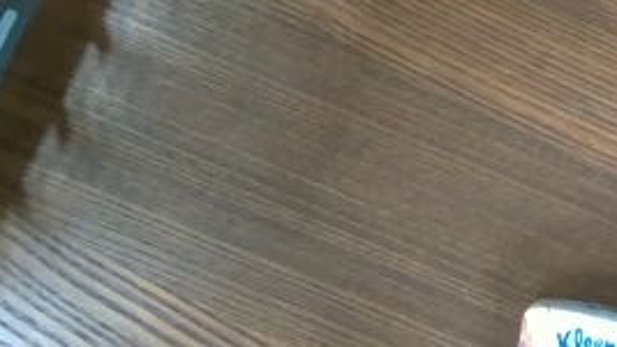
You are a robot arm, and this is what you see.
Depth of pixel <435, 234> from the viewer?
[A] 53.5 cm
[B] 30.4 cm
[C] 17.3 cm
B

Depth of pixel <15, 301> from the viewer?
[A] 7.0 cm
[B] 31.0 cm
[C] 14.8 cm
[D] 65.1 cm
B

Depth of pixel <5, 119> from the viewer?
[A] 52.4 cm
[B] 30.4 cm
B

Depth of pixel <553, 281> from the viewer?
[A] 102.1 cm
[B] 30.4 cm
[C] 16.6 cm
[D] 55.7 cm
B

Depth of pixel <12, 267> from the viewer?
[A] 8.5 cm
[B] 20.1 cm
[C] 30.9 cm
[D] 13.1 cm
C

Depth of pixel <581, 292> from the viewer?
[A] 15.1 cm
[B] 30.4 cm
B

